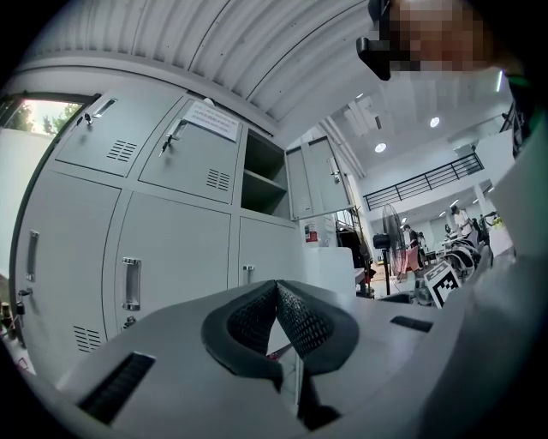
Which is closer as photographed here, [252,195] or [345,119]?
[252,195]

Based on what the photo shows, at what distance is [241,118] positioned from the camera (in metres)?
1.233

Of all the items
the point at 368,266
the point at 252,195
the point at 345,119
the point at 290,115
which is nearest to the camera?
the point at 252,195

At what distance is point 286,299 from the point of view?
91mm

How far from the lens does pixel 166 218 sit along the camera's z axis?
0.820 feet

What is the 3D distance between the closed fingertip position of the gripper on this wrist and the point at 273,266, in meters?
0.329

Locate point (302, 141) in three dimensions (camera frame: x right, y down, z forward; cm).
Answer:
(53.7, -141.1, 216.7)

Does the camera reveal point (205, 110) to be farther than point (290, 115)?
No

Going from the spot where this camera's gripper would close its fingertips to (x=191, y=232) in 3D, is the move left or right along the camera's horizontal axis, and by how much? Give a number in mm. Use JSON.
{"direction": "left", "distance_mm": 208}

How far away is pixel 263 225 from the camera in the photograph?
0.439m

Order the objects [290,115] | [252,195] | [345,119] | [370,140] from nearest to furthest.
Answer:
[252,195]
[290,115]
[345,119]
[370,140]

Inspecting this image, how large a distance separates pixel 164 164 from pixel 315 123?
5.166ft

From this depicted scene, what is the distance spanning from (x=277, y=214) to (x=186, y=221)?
18.89 inches

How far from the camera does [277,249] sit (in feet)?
1.488

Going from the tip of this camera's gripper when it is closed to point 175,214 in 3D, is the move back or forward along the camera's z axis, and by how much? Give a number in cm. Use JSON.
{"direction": "forward", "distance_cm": 15.7}

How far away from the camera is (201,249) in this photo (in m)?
0.288

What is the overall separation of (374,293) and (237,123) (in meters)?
3.145

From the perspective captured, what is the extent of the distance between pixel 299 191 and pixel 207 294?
20.63 inches

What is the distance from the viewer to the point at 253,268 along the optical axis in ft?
1.196

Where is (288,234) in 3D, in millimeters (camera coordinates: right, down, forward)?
(61, 68, 516)

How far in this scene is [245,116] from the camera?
121.3 cm

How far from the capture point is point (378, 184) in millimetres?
5124

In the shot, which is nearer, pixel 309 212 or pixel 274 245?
pixel 274 245

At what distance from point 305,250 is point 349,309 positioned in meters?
0.527

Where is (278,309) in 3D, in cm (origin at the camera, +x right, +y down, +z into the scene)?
(0.4, 7.9, 9.7)

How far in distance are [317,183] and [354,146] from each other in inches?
214.78

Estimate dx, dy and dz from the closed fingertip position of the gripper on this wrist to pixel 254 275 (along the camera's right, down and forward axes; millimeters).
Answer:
(-65, 119, 253)
